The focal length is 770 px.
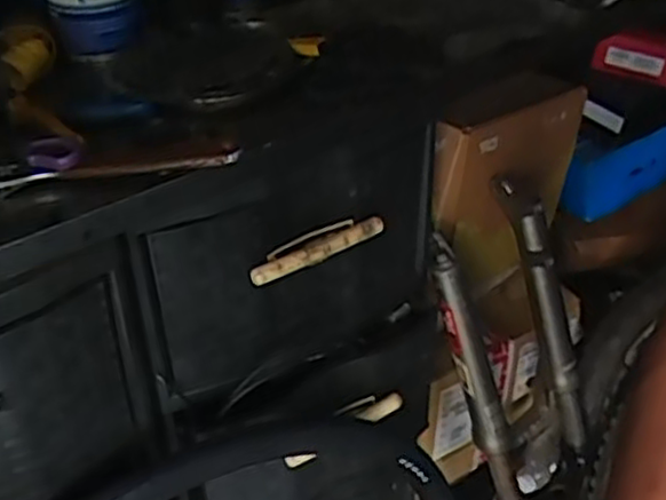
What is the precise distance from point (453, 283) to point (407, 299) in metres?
0.05

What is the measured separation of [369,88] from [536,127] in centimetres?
30.0

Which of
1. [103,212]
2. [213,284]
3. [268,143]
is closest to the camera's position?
[103,212]

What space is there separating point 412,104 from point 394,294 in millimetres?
217

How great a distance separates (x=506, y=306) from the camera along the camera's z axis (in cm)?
113.8

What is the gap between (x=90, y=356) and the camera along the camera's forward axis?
1.984 ft

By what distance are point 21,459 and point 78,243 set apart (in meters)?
0.21

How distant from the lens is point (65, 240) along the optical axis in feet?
1.70

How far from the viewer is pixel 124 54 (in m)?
0.75

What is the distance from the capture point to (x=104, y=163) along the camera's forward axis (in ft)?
1.92

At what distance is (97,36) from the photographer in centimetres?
76.5

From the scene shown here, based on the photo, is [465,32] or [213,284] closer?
[213,284]

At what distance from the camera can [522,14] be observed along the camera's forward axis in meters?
0.84

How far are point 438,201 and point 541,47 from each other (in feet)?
0.63

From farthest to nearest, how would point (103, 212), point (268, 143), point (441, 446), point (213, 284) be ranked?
point (441, 446)
point (213, 284)
point (268, 143)
point (103, 212)

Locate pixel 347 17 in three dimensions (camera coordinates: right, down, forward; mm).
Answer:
(15, -259, 853)

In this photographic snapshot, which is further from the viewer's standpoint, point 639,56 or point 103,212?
point 639,56

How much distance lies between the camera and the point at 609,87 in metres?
1.07

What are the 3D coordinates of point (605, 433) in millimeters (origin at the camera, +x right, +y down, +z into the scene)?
(366, 246, 1100)

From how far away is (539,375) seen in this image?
3.484ft

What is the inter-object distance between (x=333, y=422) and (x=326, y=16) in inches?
17.25

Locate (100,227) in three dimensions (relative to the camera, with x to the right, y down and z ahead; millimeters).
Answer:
(-164, -16, 529)
